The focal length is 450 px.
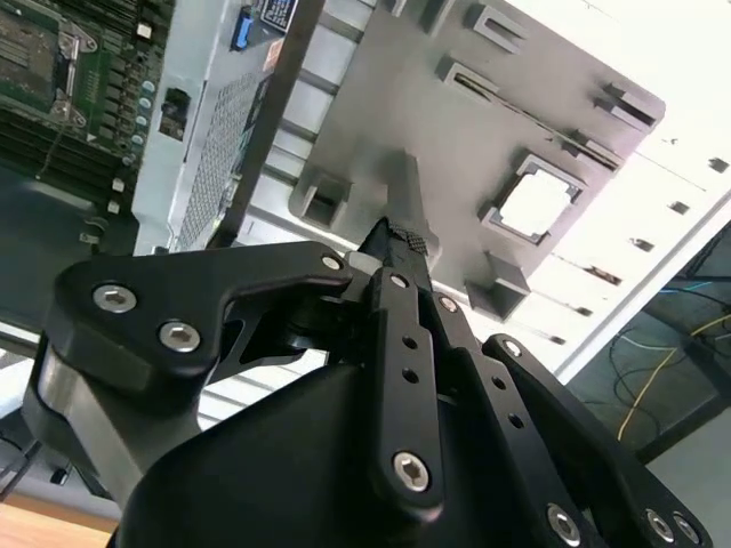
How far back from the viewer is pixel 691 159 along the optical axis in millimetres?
347

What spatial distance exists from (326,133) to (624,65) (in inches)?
8.55

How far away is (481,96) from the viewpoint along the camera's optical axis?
0.301m

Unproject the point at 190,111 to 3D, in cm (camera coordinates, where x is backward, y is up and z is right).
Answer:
(-17.6, 6.2, -6.8)

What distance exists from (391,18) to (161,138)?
0.192 m

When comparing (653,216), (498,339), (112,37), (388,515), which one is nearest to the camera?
(388,515)

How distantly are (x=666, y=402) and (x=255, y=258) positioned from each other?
1.953 metres

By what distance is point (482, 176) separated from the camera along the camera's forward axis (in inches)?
13.91

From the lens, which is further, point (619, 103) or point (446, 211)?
point (446, 211)

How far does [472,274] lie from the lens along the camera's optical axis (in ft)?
1.314

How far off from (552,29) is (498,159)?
9.2cm

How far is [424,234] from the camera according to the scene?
9.33 inches

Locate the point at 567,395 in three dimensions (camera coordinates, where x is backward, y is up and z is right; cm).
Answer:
(-11.2, -3.1, 5.0)

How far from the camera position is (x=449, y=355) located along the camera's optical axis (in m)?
0.109

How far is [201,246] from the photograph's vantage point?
0.322 meters

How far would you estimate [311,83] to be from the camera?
32.8 cm

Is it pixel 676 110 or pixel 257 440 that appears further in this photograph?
pixel 676 110

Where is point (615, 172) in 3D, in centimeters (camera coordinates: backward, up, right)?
(-32.3, 7.0, 18.1)

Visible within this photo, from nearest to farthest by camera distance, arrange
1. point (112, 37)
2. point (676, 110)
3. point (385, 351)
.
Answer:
1. point (385, 351)
2. point (112, 37)
3. point (676, 110)

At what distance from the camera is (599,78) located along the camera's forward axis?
31.3 cm

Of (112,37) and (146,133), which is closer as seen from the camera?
(112,37)

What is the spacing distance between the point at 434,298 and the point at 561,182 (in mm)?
257

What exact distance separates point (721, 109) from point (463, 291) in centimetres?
23.5
